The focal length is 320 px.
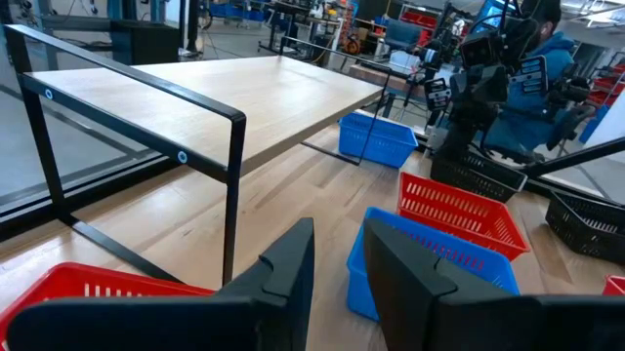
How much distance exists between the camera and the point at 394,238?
0.09m

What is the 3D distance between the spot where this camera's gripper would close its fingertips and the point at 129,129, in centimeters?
16.8

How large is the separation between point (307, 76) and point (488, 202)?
12.50 inches

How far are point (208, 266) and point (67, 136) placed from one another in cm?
211.8

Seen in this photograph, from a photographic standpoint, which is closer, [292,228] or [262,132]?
[292,228]

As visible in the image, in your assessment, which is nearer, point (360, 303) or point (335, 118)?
point (360, 303)

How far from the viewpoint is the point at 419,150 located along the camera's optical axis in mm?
743

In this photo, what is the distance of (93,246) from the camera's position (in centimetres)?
29.4

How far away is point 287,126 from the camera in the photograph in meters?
0.27

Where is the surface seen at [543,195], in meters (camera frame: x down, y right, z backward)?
(0.036, 0.491, -0.673)

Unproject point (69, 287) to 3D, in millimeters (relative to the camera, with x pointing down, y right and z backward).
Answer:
(71, -159, -203)

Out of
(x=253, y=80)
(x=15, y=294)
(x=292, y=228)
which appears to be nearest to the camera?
(x=292, y=228)

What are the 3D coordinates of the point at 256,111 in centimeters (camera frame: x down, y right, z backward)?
(-6.0, -5.2, -28.1)

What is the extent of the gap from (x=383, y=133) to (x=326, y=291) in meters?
0.41

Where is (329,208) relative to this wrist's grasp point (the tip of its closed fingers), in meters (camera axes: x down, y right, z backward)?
(0.022, 0.010, -0.335)

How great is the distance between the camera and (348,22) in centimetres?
253.3

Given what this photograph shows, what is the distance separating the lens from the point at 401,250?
0.259ft

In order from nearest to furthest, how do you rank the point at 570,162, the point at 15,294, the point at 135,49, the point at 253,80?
the point at 15,294 → the point at 253,80 → the point at 570,162 → the point at 135,49

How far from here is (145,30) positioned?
1.79m

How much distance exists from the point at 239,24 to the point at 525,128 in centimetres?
325.3

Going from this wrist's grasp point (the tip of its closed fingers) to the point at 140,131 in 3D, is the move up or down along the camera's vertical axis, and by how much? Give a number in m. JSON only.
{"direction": "up", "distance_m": 0.049}

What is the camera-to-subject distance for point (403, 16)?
2539 millimetres

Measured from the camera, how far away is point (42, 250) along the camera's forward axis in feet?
0.91

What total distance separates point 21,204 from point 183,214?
0.470ft

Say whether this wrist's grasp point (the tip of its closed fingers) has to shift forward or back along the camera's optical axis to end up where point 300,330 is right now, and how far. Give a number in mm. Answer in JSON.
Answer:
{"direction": "back", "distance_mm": 38}

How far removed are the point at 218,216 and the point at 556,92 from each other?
0.55 metres

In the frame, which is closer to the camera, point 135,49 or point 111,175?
point 111,175
